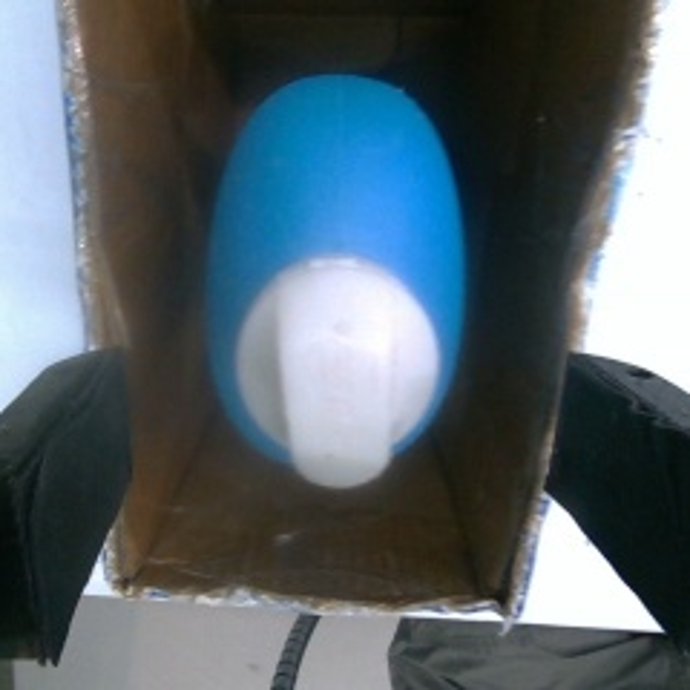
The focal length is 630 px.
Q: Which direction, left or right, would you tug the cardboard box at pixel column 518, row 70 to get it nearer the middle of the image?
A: Left.
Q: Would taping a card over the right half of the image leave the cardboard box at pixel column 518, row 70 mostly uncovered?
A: No.
